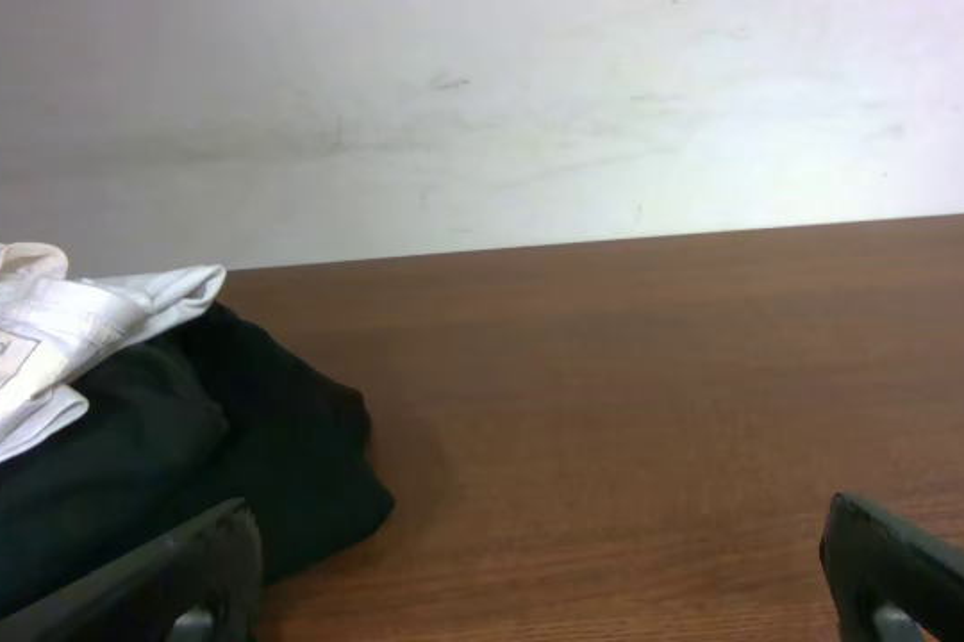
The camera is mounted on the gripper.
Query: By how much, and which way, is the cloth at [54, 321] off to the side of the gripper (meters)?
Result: left: 0.200 m
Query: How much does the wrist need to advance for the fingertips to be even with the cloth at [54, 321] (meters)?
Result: approximately 0.138 m
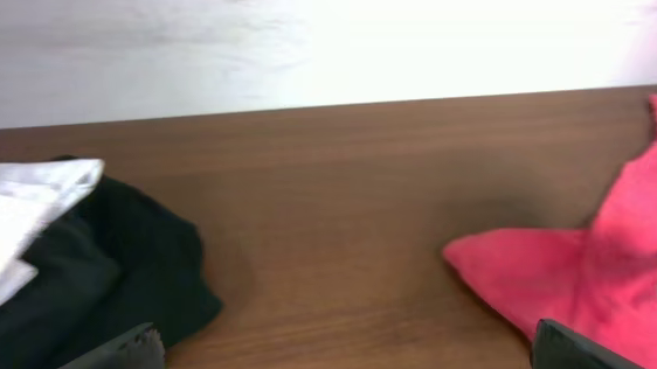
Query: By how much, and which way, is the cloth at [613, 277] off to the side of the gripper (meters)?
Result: right: 0.270 m
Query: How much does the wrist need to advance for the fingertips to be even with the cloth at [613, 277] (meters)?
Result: approximately 0.247 m
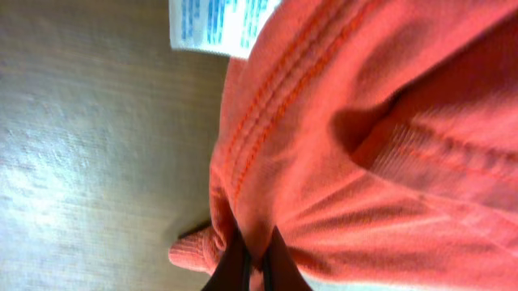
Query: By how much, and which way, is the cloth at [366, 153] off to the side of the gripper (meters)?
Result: right: 0.035 m
